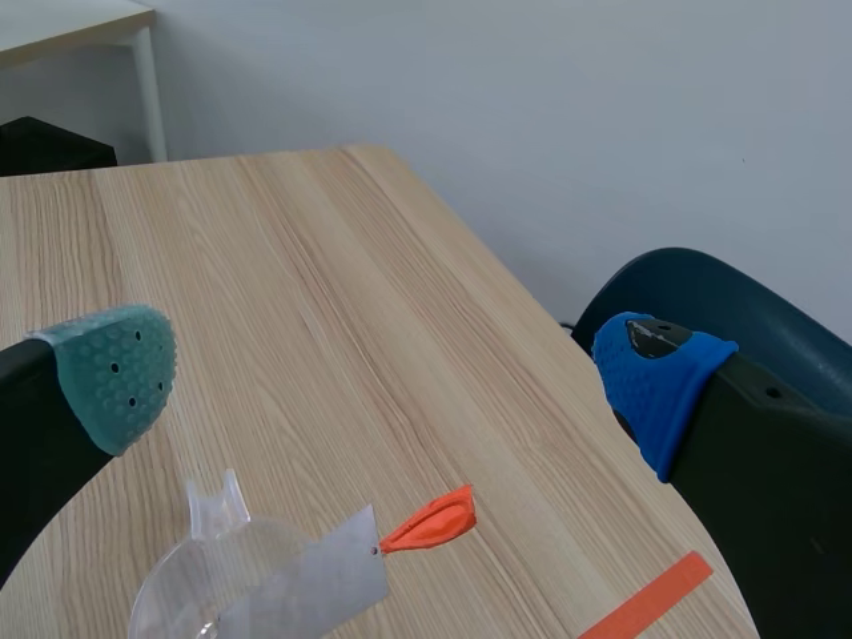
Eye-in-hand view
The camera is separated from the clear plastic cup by 275 mm.
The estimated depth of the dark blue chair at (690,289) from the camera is 564 mm.
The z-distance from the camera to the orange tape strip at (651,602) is 375 mm.
